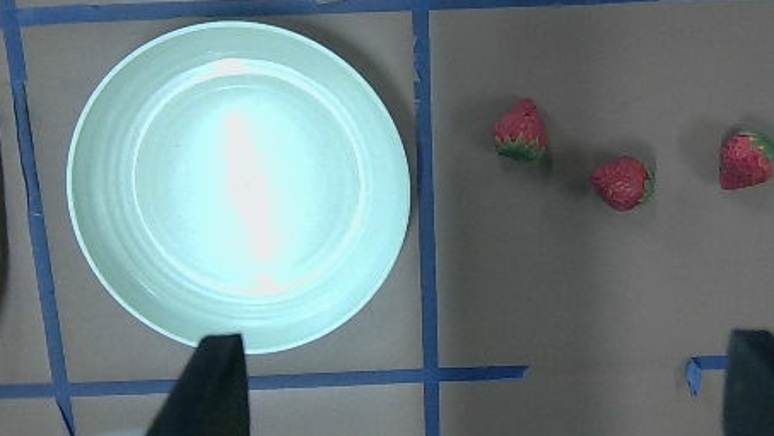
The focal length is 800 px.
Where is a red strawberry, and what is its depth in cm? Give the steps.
Position in the image: (749, 153)
Endpoints: (749, 132), (749, 185)
Apparent size = 185 - 132 = 53 px
Physical size ≈ 3.1 cm
Depth = focal length · physical size / apparent size = 800 · 3.1 / 53 = 46.8 cm
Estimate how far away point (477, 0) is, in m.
0.46
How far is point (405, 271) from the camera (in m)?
0.50
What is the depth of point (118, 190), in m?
0.47
